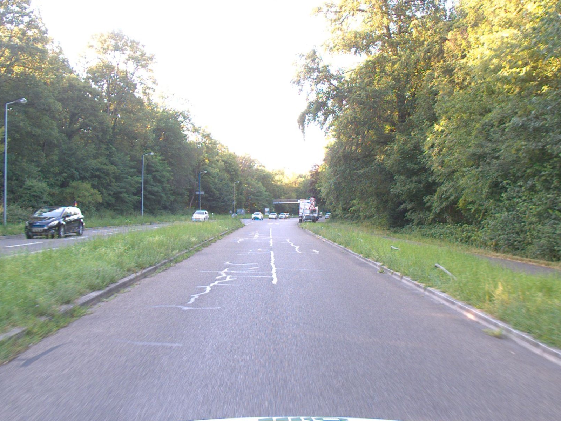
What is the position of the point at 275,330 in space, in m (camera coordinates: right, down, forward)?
(-0.07, 1.49, 7.39)

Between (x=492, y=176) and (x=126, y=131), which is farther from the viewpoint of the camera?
(x=126, y=131)

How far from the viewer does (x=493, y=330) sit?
7.59m

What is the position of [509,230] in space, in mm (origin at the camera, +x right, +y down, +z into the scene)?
(8162, 679, 20242)

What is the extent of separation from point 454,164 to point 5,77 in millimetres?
36397

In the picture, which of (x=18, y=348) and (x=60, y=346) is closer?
(x=18, y=348)

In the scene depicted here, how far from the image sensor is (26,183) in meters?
45.7

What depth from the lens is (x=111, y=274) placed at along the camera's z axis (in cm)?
1081

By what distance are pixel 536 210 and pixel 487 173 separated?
347 centimetres

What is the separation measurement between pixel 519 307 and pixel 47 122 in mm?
53058

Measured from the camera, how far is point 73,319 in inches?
306

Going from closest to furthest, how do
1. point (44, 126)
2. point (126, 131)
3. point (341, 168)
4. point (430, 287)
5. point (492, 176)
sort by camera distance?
point (430, 287) < point (492, 176) < point (341, 168) < point (44, 126) < point (126, 131)

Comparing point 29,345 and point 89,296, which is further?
point 89,296

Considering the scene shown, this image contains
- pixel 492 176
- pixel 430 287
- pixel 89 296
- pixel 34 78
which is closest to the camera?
pixel 89 296

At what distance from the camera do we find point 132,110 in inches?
2824

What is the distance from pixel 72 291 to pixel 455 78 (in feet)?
81.4

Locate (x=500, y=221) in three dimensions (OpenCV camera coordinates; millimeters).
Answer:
(8128, 405, 21030)

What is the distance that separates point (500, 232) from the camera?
21.3 metres

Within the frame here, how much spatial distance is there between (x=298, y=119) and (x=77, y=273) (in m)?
34.1

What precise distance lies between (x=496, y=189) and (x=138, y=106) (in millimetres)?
59179

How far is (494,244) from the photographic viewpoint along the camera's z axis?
2196 cm

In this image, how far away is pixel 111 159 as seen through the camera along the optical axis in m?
73.8

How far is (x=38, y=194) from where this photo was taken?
46.0m
